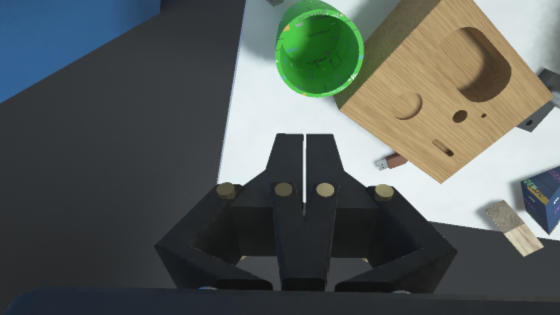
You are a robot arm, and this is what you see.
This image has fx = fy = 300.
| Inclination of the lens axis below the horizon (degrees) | 54 |
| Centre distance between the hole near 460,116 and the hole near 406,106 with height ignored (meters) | 0.05 |
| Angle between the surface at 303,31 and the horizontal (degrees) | 0 |
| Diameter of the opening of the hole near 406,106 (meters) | 0.03 |
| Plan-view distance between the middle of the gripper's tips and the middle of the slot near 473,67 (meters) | 0.15 |
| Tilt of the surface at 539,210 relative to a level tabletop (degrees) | 90 |
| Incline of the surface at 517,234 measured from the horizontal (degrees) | 0 |
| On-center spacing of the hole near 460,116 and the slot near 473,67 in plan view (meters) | 0.05 |
